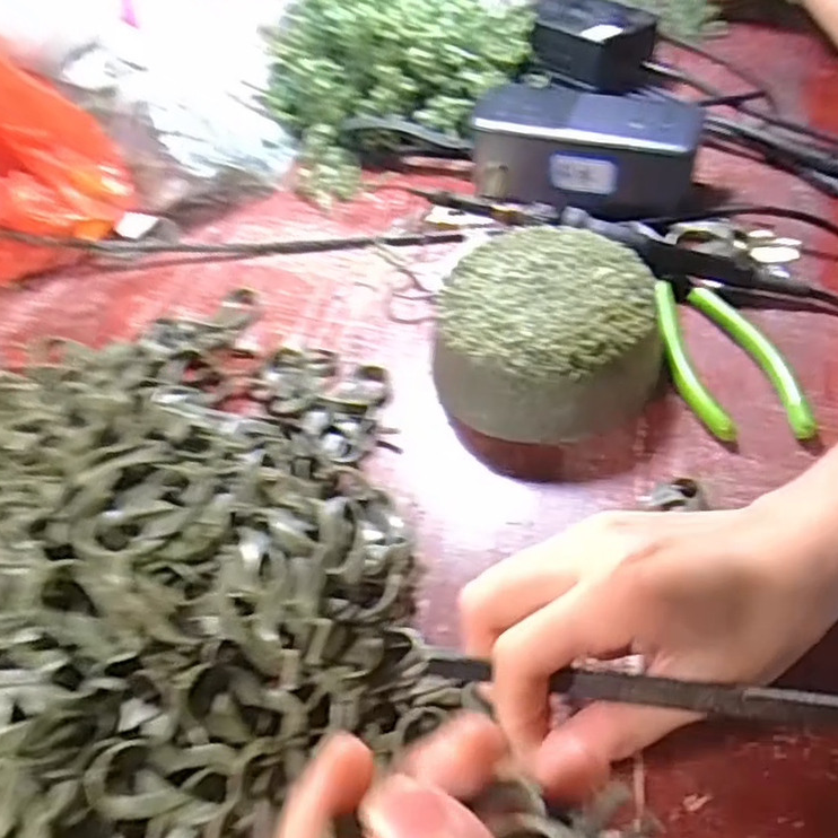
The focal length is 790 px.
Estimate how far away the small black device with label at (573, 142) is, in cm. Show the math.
Edge pixels: (472, 140), (695, 161)
Physical size ≈ 13.2 cm
Size in pixels = sqrt((695 - 472)^2 + (161 - 140)^2) = 224 px
Depth = focal length * physical size / size in pixels = 790 * 13.2 / 224 = 46.6 cm
